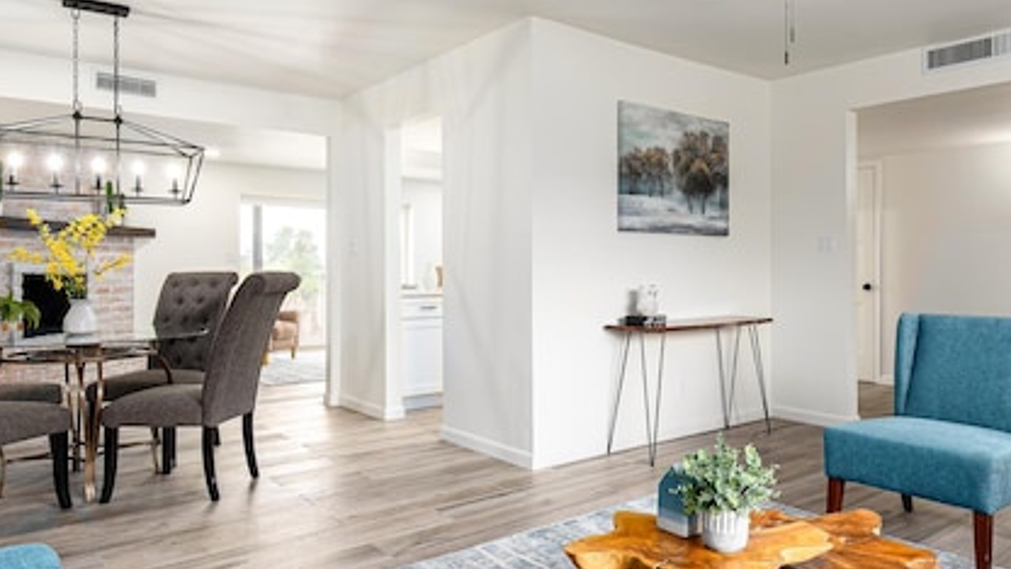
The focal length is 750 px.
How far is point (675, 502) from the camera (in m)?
1.868
